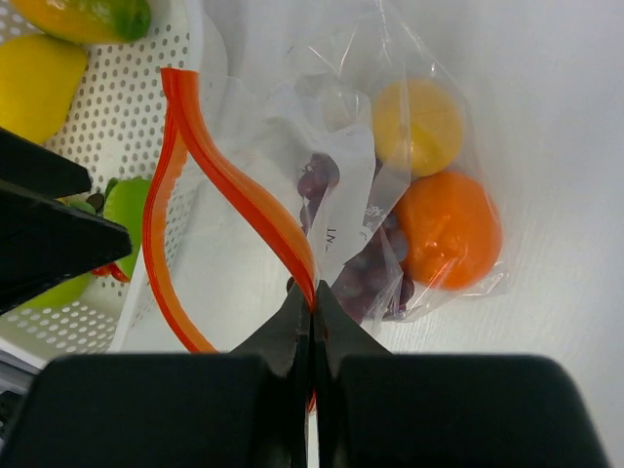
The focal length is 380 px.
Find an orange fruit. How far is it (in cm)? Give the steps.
Position in the image: (449, 221)
Edges: (444, 172), (456, 288)
Size in the image = sqrt((456 - 444)^2 + (288 - 172)^2) = 117 px
Physical size: about 8.3 cm
Depth = focal length * physical size / size in the image = 380 * 8.3 / 117 = 27.0 cm
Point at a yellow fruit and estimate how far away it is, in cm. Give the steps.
Position in the image: (436, 127)
Edges: (373, 127), (462, 127)
Size in the image = 462 - 373 = 89 px
Physical size: about 6.4 cm
Depth = focal length * physical size / size in the image = 380 * 6.4 / 89 = 27.3 cm
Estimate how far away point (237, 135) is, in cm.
32.4
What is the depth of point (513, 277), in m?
0.30
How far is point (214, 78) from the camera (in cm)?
29.4
